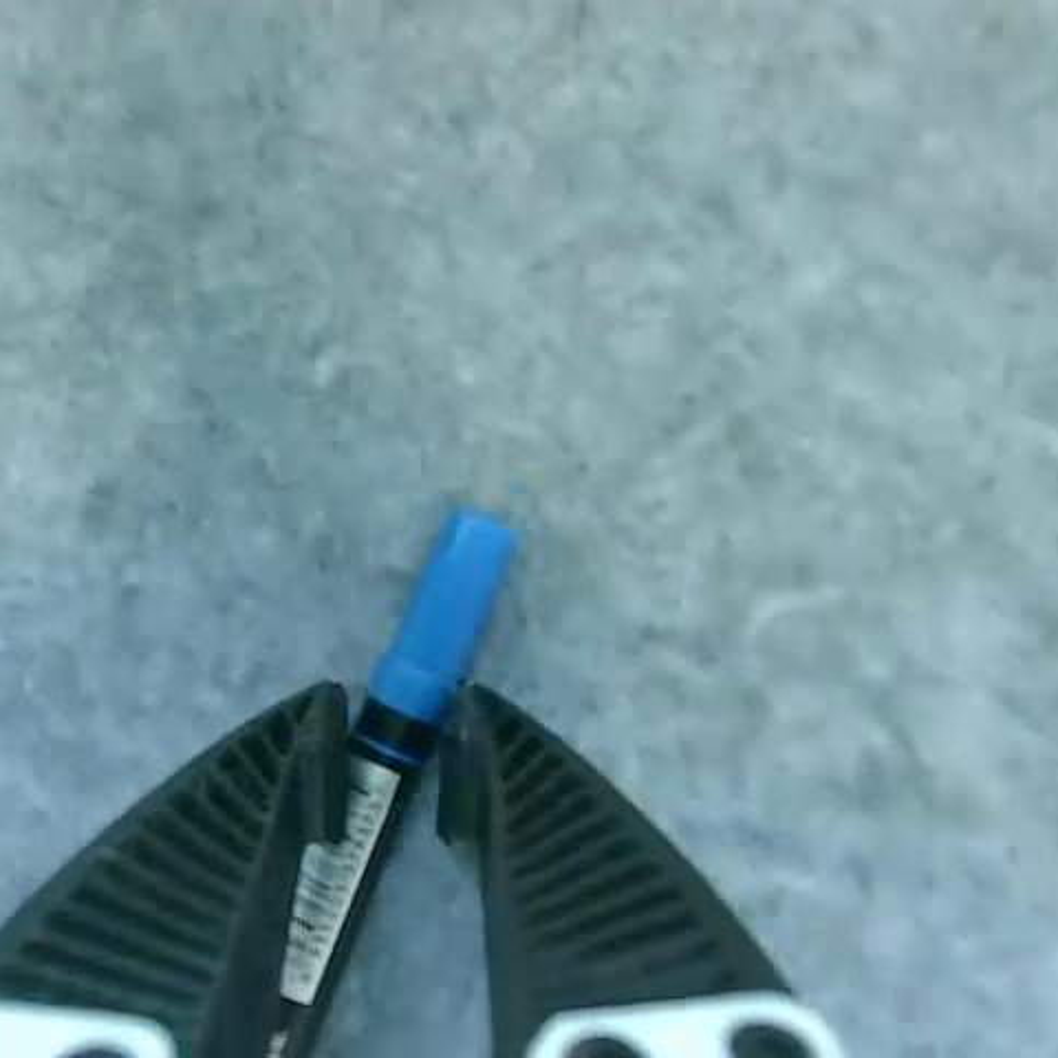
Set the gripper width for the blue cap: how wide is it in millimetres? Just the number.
10
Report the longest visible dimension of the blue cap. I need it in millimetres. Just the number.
28
